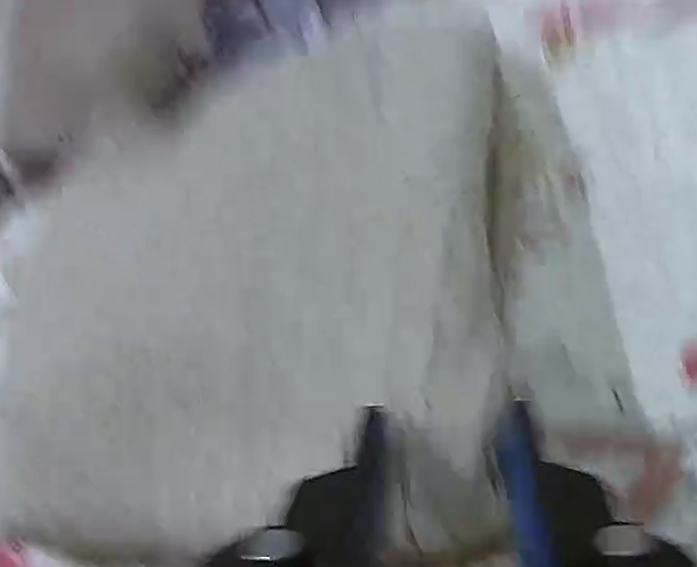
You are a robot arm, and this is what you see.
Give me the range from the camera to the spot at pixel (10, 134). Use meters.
roughly 0.398 meters
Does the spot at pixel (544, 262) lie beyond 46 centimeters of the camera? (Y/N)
N
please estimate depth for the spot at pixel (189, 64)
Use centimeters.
roughly 37.5 centimeters
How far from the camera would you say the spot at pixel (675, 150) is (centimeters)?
roughly 20.2 centimeters
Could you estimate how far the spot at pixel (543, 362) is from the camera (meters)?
roughly 0.189 meters
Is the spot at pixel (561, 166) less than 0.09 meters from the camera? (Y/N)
N
